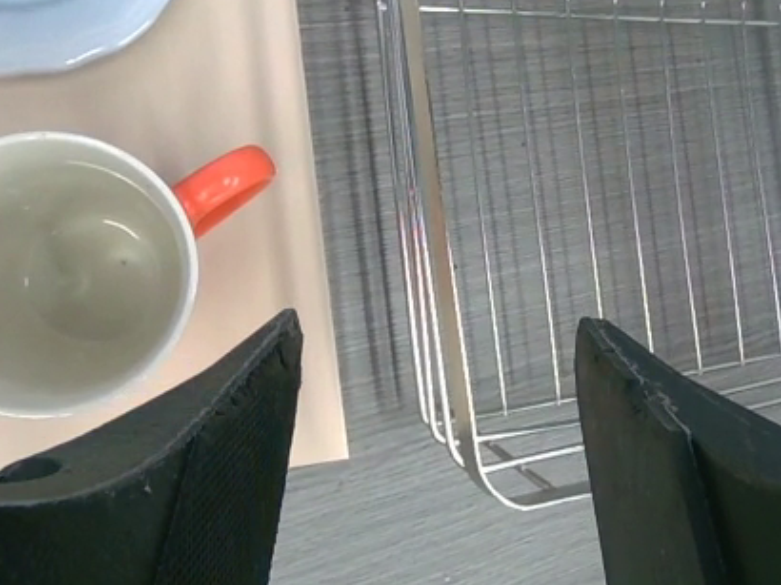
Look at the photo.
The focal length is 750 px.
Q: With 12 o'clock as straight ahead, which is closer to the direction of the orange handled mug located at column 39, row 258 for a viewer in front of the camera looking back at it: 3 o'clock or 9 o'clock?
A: 3 o'clock.
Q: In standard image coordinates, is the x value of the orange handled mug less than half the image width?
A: Yes.
